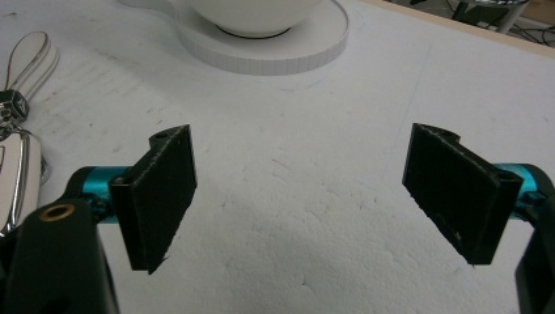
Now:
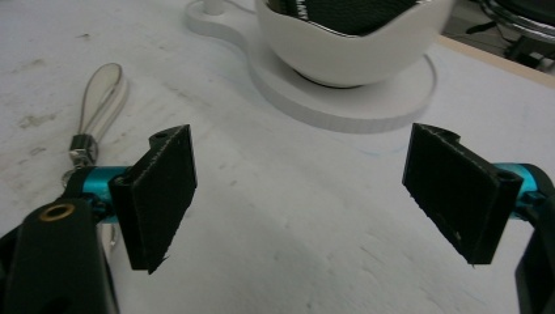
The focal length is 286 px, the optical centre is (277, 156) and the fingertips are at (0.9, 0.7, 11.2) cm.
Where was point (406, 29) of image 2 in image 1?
out of view
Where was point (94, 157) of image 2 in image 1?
[24, 111]
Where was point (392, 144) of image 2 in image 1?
[306, 80]
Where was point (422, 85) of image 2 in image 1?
[335, 27]
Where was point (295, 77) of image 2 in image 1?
[219, 33]
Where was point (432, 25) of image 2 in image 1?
out of view
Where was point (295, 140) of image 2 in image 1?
[219, 85]
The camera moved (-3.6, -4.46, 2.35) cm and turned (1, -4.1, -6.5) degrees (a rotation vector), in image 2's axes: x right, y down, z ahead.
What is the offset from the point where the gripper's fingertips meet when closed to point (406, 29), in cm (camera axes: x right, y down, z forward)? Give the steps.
Match in image 1: out of view, so can't triangulate
Estimated depth ~ 16.6 cm
Right of the camera ~ 7.6 cm
Down from the camera ~ -7.5 cm
From the fingertips = (right, down, depth) - fingertips = (7.6, -7.5, 16.6) - (0.9, 0.7, 11.2) = (6.7, -8.2, 5.4) cm
Would the fingertips close on that exact spot? no
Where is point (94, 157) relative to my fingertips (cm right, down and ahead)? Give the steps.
Match in image 1: (24, 111)
Lens distortion: small
Without the rotation = (24, 111) rotated by (-1, 4.1, 6.5) degrees = (65, 93)
Disparity in y = 93 - 157 = -64 px
Pixels from centre = 93 - 156 = -63 px
Depth = (focal length * move down - pixels from centre * move ahead) / disparity = (286 * (-4.46) - (-63) * 2.35) / (-64) = (-1275.56 - (-148.05)) / (-64) = -1127.51 / (-64) = 17.6 cm
Right of the camera = (x - centre x) * depth / focal length = (94 - 277) * 17.6 / 286 = -11.3 cm
Down from the camera = (y - centre y) * depth / focal length = (157 - 156) * 17.6 / 286 = 0.1 cm
From the fingertips = (right, down, depth) - fingertips = (-11.3, 0.1, 17.6) - (0.9, 0.7, 11.2) = (-12.2, -0.6, 6.4) cm
Would the fingertips close on that exact spot? no
